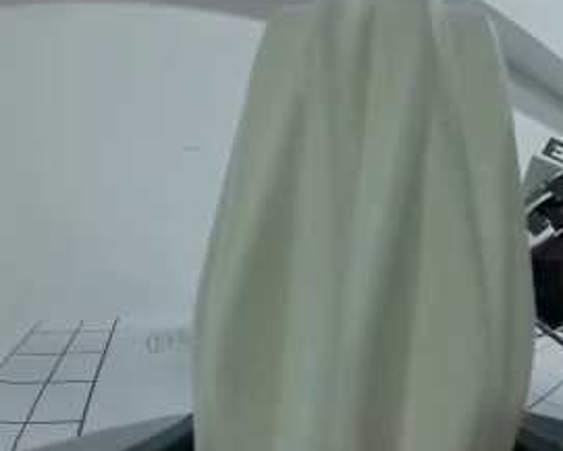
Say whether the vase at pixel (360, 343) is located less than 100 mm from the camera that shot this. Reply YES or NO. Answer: YES
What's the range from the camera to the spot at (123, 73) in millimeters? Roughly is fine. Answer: 562 mm
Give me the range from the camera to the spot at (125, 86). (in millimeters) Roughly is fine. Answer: 565 mm
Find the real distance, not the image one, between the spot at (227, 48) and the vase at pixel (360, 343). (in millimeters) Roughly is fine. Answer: 678 mm
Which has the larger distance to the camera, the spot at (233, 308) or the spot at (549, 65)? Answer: the spot at (549, 65)
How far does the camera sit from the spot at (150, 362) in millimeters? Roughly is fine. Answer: 328 mm
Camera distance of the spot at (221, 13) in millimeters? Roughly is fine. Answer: 599 mm
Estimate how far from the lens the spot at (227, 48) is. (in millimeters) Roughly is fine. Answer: 609 mm
